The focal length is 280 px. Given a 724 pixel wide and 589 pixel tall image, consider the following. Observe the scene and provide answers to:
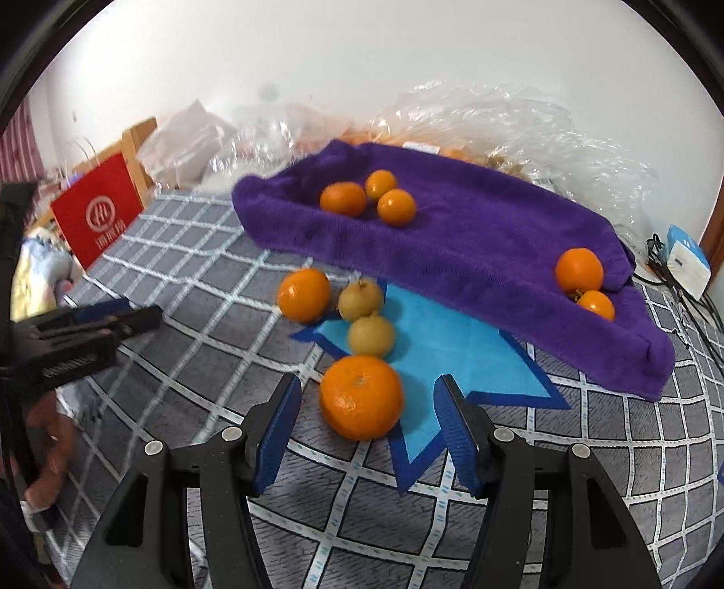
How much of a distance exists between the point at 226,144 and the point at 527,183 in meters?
0.403

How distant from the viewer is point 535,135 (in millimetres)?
295

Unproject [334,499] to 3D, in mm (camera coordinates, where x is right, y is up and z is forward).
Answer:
(-15, -83, 101)

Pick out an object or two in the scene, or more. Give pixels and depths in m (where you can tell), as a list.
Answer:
- large orange [362, 396]: 0.111 m
- purple towel [475, 244]: 0.223 m
- blue star-shaped paper [453, 345]: 0.161 m
- white-blue box [687, 258]

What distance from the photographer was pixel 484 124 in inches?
12.58

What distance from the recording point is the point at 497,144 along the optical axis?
0.324 meters

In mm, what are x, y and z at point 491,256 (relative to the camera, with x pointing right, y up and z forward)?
(103, 44, 214)

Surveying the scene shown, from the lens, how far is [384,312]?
0.178m

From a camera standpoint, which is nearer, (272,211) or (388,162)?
(272,211)

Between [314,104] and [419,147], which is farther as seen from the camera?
[314,104]

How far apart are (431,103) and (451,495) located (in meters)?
0.451

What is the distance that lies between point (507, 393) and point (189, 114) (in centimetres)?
64.6

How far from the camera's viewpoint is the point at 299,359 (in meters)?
0.152

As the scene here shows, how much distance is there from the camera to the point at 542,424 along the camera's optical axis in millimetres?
123

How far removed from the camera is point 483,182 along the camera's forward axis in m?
0.286

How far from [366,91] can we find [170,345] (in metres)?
0.484

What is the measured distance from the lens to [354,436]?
0.368 feet
